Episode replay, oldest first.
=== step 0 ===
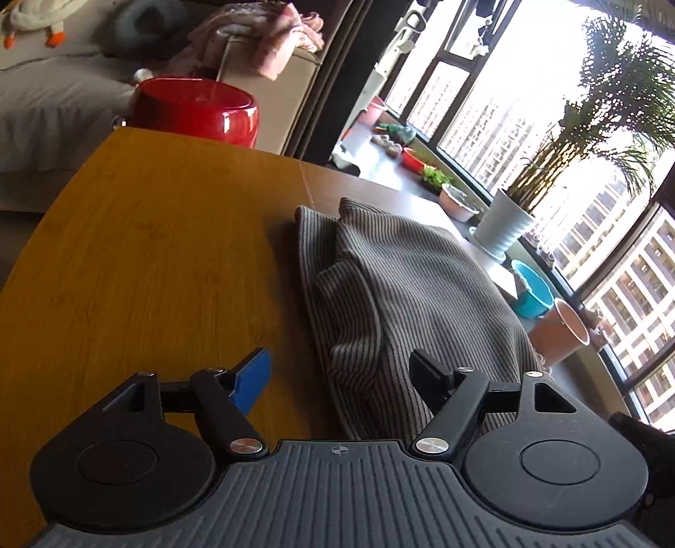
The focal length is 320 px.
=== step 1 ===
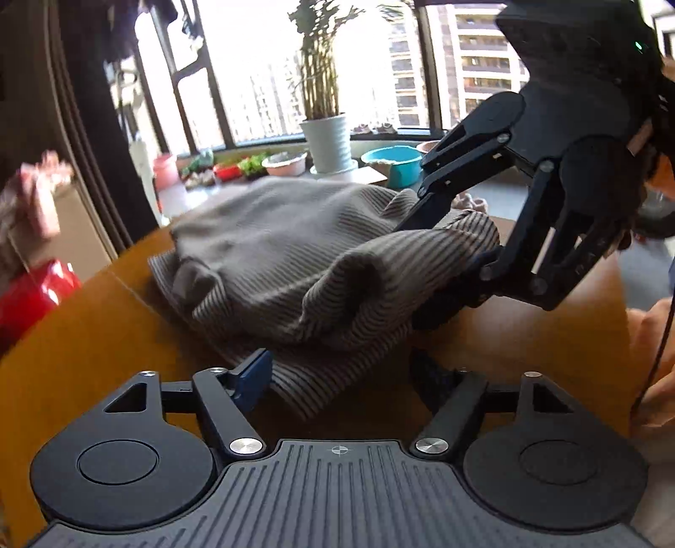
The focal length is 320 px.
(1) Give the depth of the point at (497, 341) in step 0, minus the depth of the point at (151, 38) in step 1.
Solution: -202.0 centimetres.
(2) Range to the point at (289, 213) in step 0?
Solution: 32.6 centimetres.
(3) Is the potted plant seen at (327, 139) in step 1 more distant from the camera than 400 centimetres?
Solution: No.
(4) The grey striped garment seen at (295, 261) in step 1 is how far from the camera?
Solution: 20.5 centimetres.
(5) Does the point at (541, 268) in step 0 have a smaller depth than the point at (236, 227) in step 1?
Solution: No.
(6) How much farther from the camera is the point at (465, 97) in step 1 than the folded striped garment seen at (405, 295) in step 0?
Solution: 145.8 centimetres.
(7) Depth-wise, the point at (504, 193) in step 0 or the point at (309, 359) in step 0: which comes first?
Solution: The point at (309, 359) in step 0.
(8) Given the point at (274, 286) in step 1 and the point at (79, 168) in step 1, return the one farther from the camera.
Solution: The point at (79, 168) in step 1.
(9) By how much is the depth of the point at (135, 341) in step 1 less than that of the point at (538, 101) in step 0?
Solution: 157.0 centimetres.
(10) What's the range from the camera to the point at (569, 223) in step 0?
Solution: 167.8 centimetres.
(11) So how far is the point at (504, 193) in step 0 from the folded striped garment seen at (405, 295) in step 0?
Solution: 179.6 centimetres.
